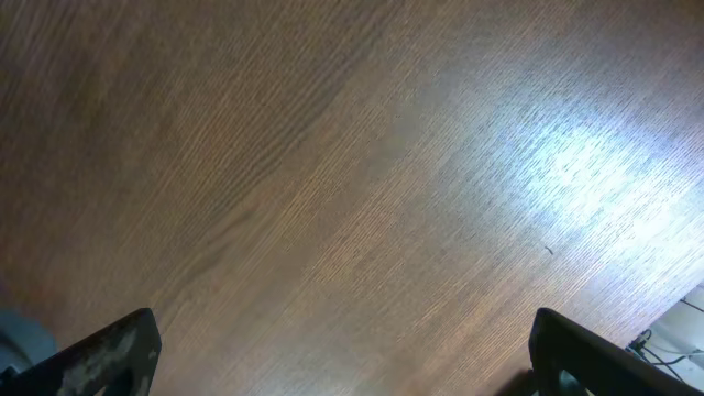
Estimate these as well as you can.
Camera-to-pixel (653, 138) range? (Unit: millimetres) Return JSON.

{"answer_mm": 288}

Camera-to-pixel (325, 118) range? (Unit: millimetres) Return JSON.

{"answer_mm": 270}

Camera-to-pixel (231, 213) range? (Unit: millimetres) Return JSON.

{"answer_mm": 290}

Camera-to-pixel (384, 352) range? (Unit: millimetres) Return JSON.

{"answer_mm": 342}

